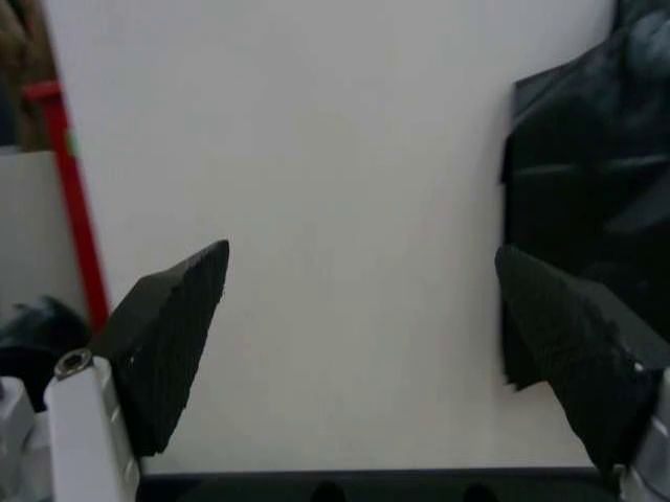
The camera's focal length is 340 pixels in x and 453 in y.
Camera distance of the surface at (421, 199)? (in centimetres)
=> Approximately 48.5 centimetres.
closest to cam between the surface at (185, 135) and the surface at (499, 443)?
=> The surface at (185, 135).
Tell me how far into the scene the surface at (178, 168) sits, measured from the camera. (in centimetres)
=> Approximately 49.0 centimetres.
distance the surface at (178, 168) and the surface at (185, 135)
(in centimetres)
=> Approximately 3.9 centimetres.
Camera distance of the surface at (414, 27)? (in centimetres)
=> Approximately 43.6 centimetres.
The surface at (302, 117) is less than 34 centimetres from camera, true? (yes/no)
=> No.
